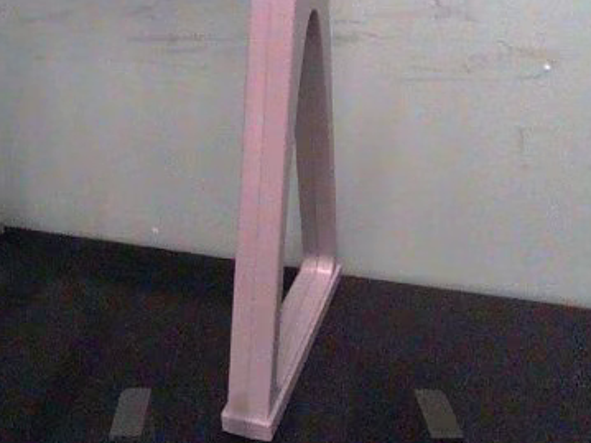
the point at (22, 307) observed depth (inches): 16
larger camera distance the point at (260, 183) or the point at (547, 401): point at (547, 401)
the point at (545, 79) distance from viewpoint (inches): 15
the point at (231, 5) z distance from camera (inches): 17
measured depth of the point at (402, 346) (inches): 15
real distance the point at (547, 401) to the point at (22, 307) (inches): 13
